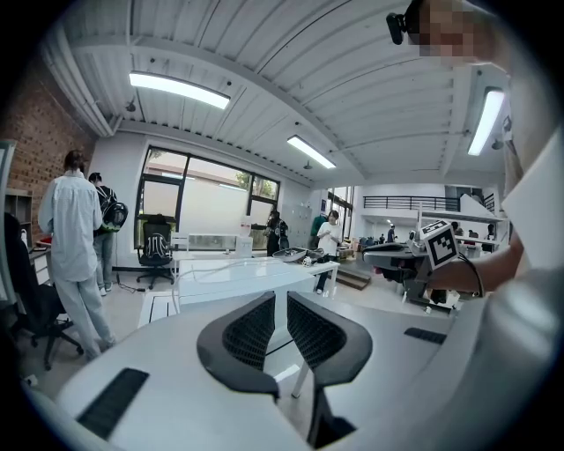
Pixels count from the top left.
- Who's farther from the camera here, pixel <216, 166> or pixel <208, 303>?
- pixel <216, 166>
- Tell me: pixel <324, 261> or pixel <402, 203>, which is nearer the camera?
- pixel <324, 261>
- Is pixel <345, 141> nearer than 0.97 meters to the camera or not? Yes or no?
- no
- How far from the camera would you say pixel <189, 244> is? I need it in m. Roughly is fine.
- about 2.8 meters
